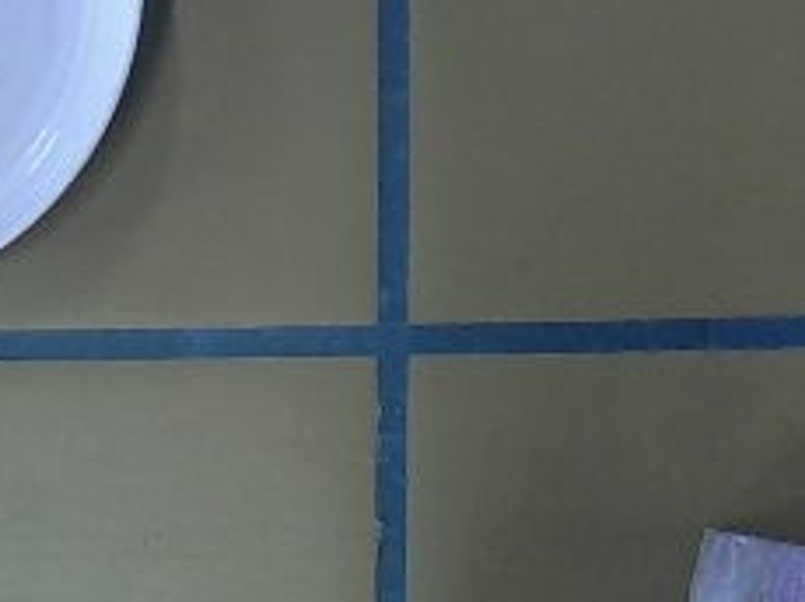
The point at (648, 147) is 0.000 metres above the table.
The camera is 0.514 metres above the table.
